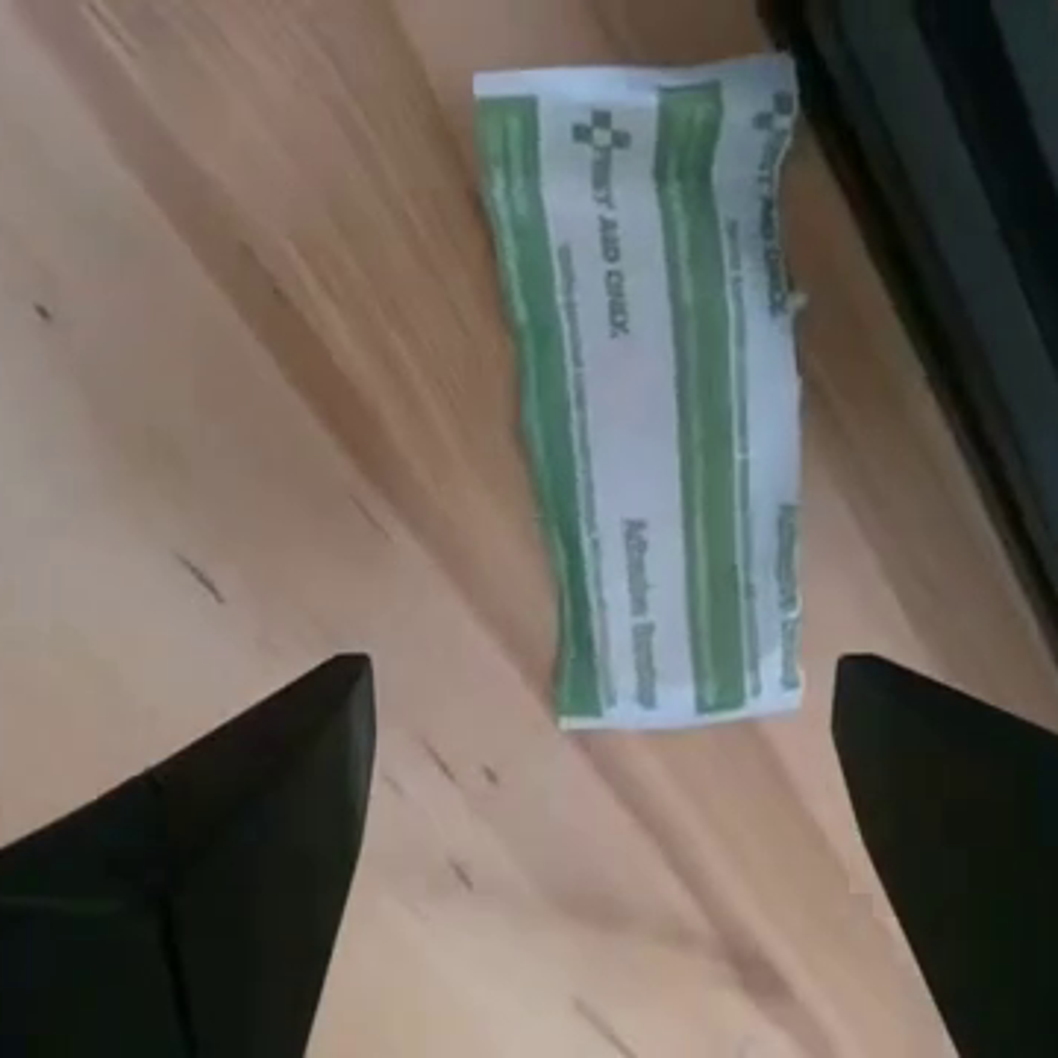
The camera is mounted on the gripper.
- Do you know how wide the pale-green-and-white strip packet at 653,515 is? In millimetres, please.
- roughly 33 mm
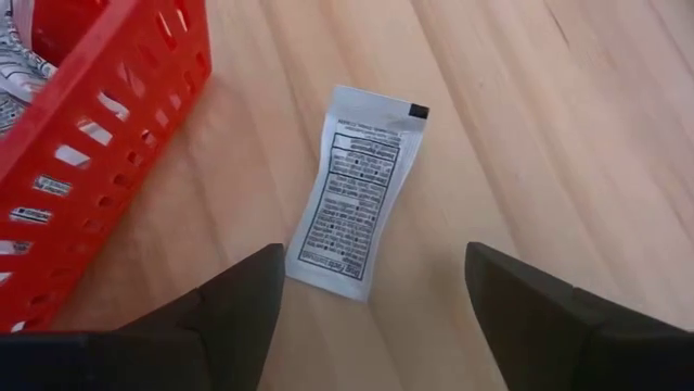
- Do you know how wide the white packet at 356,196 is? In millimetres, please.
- roughly 26 mm
